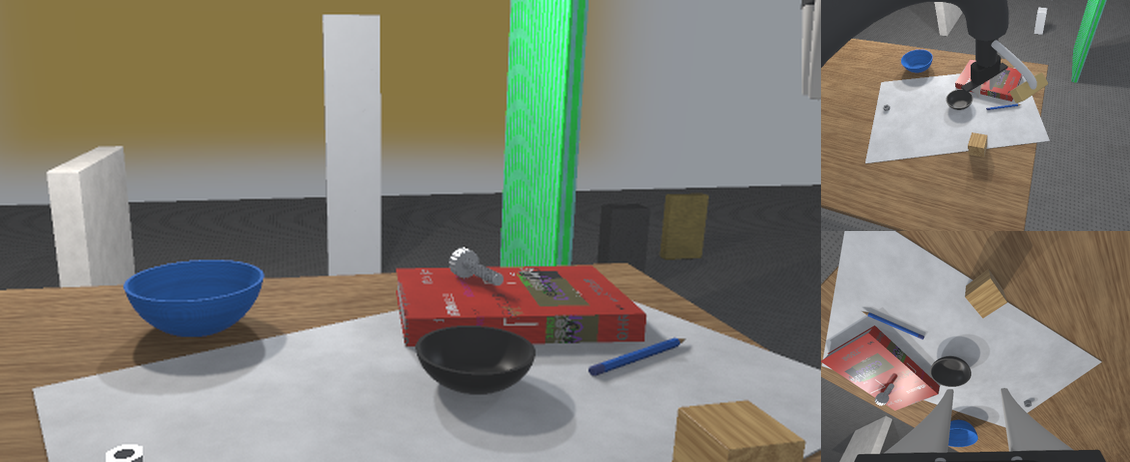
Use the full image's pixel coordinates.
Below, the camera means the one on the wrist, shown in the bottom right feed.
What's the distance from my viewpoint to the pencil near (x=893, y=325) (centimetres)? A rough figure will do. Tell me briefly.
The pencil near (x=893, y=325) is at a depth of 35 cm.
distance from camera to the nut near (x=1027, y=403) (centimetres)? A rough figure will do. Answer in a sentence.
The camera is separated from the nut near (x=1027, y=403) by 50 cm.
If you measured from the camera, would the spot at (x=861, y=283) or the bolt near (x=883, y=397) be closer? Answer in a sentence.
Of the two, the spot at (x=861, y=283) and the bolt near (x=883, y=397), the one nearest the camera is the spot at (x=861, y=283).
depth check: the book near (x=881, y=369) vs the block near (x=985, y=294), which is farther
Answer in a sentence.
Between the book near (x=881, y=369) and the block near (x=985, y=294), the one lying at greater depth is the book.
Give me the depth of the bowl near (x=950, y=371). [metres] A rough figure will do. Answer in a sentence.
The camera sees the bowl near (x=950, y=371) at a depth of 0.43 m.
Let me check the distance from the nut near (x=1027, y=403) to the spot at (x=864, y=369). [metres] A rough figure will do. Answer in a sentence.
The nut near (x=1027, y=403) and the spot at (x=864, y=369) sit about 0.41 m from each other.
